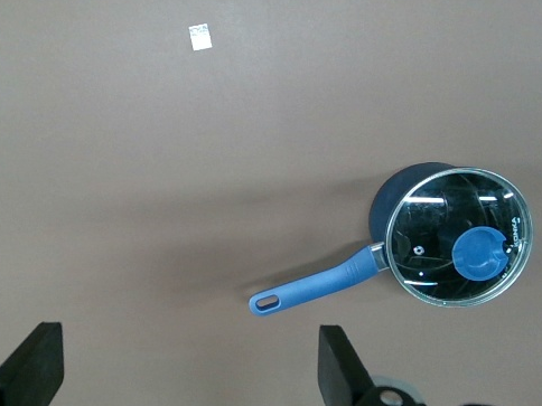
Operator: Panning a tight window horizontally from the lid toward the small white tag at (199, 35): is that a pan to the right or left?
Robot: left
Operator: Once the picture is given a quarter turn to the right, is the small white tag at (199, 35) positioned lower or higher than the lid?
Robot: higher
Operator: If a horizontal line sweeps down the photo from its top edge, which would it touch first, the lid or the small white tag at (199, 35)?
Robot: the small white tag
